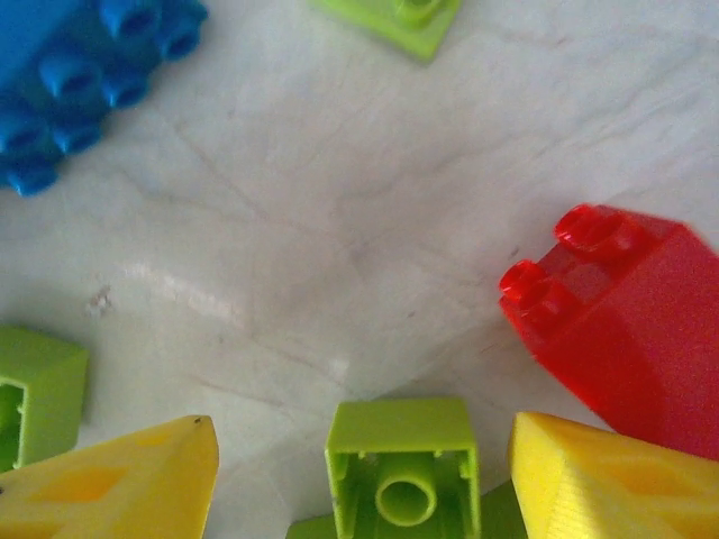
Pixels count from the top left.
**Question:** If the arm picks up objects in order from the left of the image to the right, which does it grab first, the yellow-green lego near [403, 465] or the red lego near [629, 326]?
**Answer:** the yellow-green lego

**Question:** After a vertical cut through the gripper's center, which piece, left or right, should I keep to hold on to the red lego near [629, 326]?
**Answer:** right

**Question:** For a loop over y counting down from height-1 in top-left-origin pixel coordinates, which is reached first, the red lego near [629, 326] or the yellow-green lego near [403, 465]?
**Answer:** the yellow-green lego

